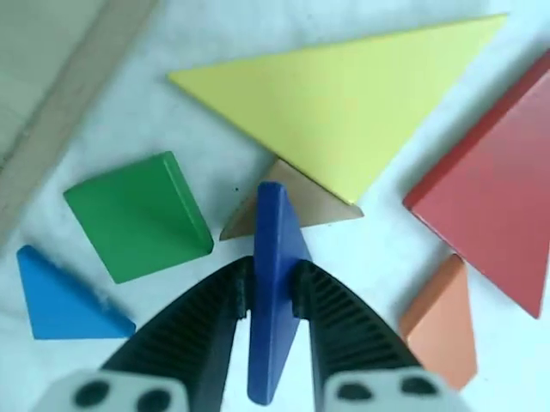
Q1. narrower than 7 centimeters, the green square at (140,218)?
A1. yes

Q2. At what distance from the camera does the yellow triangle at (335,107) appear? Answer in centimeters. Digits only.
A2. 11.3

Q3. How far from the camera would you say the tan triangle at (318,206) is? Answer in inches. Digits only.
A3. 4.9

